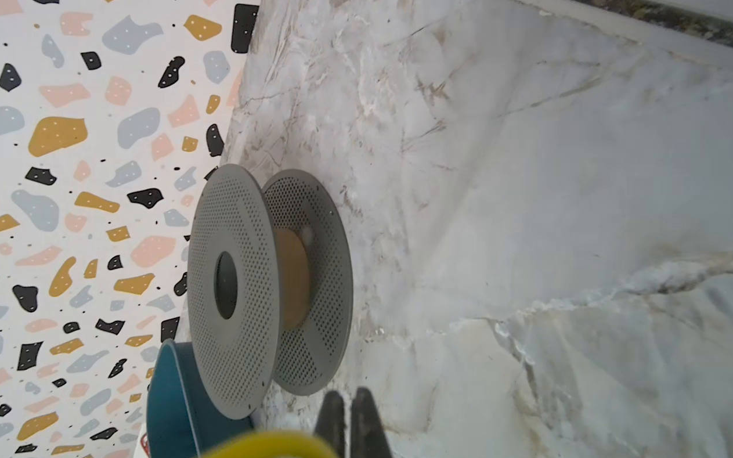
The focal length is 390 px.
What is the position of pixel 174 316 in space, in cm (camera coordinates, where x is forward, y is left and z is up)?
(67.8, 33.3, -13.8)

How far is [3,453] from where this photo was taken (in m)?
0.65

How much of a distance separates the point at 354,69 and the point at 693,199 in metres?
0.23

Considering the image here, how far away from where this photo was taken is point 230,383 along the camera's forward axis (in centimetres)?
33.0

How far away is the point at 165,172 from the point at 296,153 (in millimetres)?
247

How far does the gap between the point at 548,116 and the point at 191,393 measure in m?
0.42

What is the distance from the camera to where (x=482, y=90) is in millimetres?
222

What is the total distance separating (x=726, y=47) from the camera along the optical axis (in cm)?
14.8

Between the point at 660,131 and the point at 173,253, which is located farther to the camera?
the point at 173,253

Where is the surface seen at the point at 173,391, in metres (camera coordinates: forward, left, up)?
(0.544, 0.264, -0.204)

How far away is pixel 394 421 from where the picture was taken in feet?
0.93

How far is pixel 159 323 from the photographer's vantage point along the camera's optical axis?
2.201 feet

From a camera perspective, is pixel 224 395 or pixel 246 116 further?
pixel 246 116

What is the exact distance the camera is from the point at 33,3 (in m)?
0.34

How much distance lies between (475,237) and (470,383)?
3.07 inches

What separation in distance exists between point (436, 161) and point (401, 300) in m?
0.09

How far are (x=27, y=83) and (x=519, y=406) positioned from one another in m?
0.51

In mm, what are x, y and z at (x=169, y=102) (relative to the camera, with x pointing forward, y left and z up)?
(461, 246, 148)

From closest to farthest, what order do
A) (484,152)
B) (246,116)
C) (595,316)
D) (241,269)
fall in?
(595,316)
(484,152)
(241,269)
(246,116)

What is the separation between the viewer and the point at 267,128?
0.42 m

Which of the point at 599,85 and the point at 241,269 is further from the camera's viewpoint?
the point at 241,269

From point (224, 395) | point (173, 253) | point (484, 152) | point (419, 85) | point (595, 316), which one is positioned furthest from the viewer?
point (173, 253)

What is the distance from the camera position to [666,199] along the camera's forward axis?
0.540 ft
